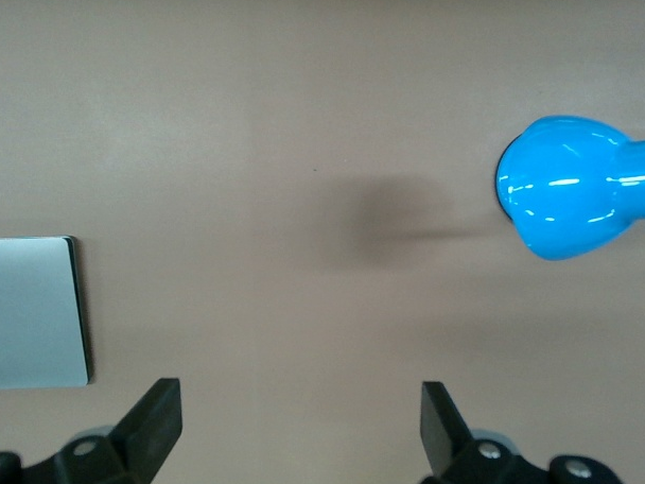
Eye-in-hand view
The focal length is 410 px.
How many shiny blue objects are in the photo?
Just one

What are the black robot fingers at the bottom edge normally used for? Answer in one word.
Grasping

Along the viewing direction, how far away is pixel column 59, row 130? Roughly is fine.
Around 54 cm.

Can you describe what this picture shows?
A glossy, rounded blue object with a narrow neck and a flat silver slab with a dark edge are on a plain beige surface, with two black robot fingers reaching in from the bottom.

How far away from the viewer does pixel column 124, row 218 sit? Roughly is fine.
Around 56 cm.

